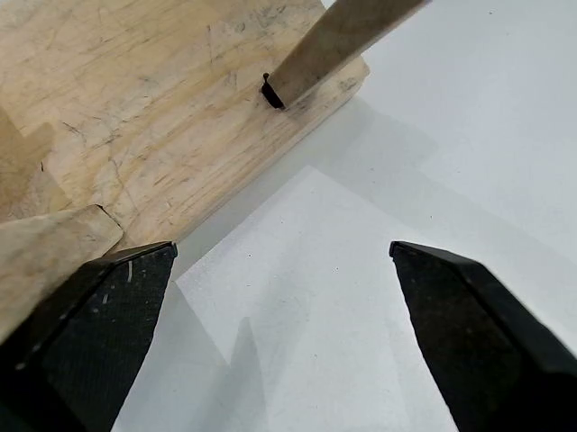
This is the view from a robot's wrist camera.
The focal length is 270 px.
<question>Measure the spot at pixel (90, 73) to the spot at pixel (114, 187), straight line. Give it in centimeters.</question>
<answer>approximately 5.3 cm</answer>
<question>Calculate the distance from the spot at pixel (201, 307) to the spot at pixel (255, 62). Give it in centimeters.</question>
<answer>approximately 13.1 cm</answer>
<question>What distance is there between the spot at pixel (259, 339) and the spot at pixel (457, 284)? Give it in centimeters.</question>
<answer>approximately 10.2 cm</answer>
